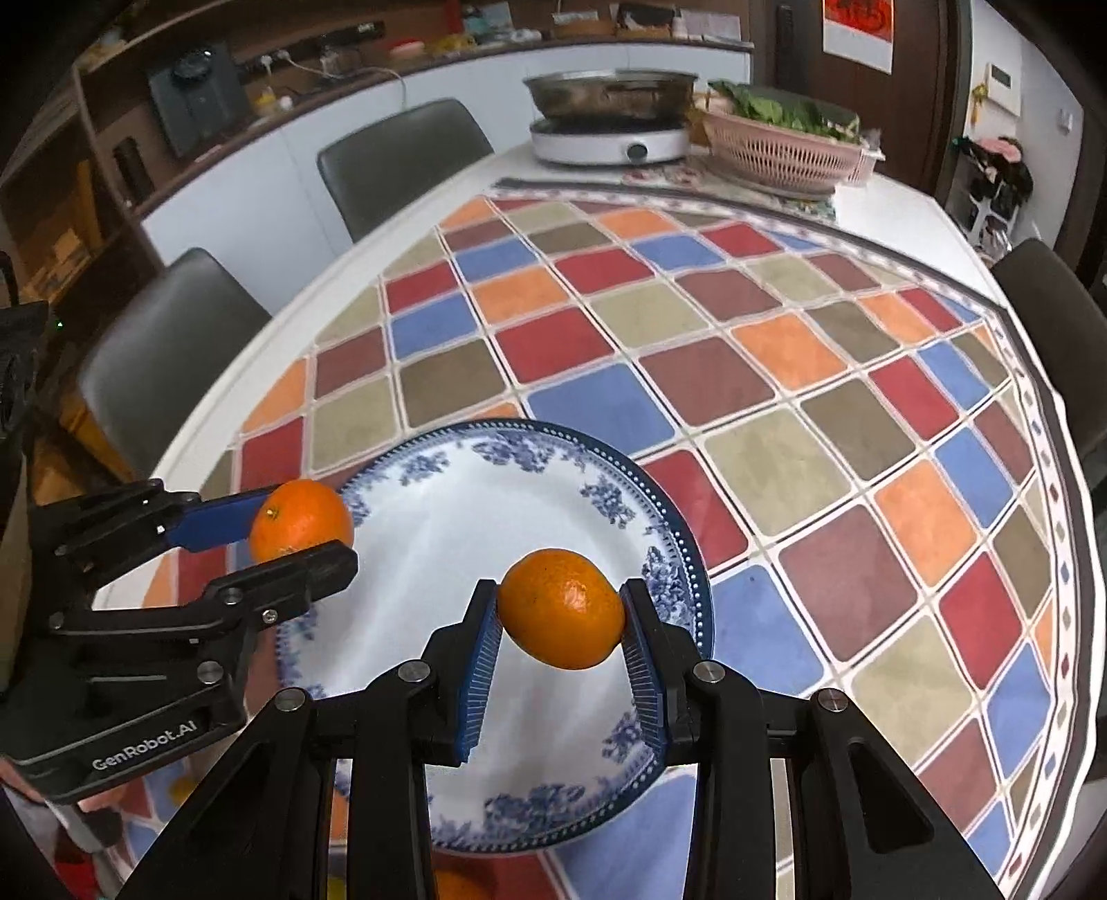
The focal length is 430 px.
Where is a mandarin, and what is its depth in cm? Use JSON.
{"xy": [559, 607], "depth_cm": 10.1}
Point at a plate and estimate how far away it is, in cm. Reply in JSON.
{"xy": [443, 511], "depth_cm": 21.9}
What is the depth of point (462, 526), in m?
0.214
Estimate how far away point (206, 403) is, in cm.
32.6
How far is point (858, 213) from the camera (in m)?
0.397
